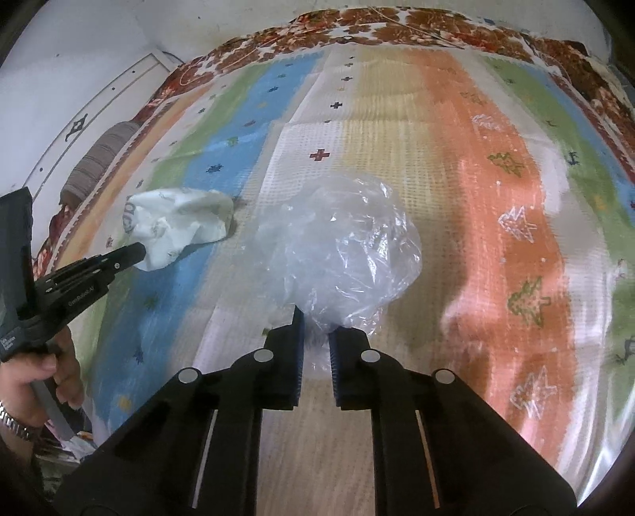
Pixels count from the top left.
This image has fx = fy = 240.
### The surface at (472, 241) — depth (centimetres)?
Depth: 14.9 cm.

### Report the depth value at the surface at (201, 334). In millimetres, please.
Looks like 170 mm.

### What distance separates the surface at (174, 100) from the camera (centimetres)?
The surface at (174, 100) sits about 64.7 cm away.

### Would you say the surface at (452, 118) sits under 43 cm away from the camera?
Yep

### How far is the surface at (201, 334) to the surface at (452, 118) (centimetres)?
roughly 33.0 cm

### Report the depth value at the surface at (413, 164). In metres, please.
Roughly 0.194 m from the viewpoint.

